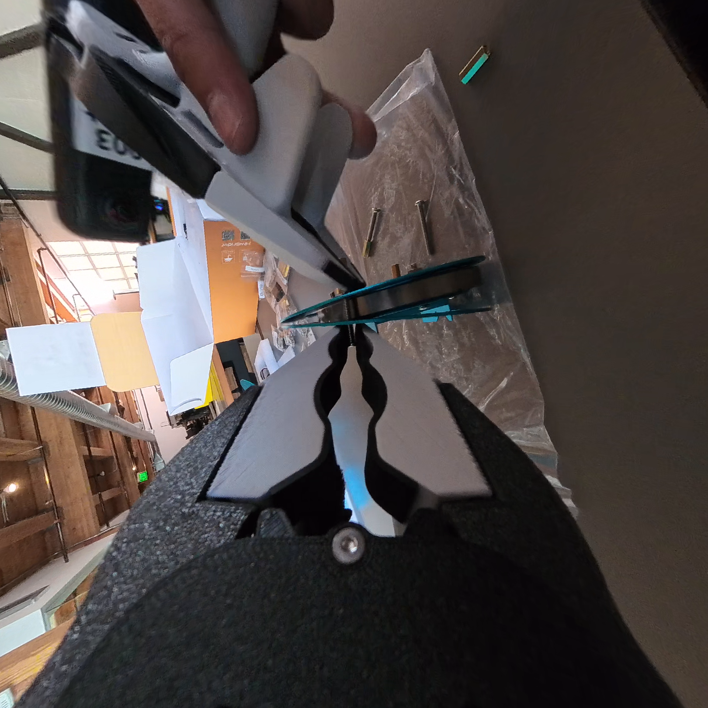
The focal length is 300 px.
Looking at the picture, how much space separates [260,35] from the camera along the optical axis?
115mm

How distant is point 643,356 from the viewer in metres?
0.132

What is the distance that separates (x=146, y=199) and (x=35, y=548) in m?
7.128

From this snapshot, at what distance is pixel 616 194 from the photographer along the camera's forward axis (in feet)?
0.415

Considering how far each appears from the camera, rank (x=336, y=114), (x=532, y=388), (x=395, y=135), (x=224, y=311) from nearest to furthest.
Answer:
(x=336, y=114) → (x=532, y=388) → (x=395, y=135) → (x=224, y=311)

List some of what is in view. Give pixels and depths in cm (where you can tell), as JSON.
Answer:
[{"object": "brass-ended fastener", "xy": [371, 233], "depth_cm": 25.6}, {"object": "clear plastic bag", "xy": [479, 364]}, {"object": "blue disc assembly", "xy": [413, 298], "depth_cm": 11.9}, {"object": "grey table", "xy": [613, 344], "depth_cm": 14.0}, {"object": "orange-and-white carton", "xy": [229, 276], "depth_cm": 48.2}, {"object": "long screw", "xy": [423, 226], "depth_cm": 20.7}]

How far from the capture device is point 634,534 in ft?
0.498

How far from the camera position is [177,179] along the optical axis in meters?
0.110

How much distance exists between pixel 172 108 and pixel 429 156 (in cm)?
14.8

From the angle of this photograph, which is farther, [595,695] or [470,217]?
[470,217]

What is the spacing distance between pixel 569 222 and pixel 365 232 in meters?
0.161

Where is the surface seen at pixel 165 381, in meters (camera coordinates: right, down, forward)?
(-0.521, 0.075, 0.820)

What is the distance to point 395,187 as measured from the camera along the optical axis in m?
0.225

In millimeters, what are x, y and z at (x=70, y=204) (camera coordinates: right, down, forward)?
(-151, -80, 159)

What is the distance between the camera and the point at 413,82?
0.188 m

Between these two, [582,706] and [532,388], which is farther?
[532,388]

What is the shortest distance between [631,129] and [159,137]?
181 mm

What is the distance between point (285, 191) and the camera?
0.114 meters
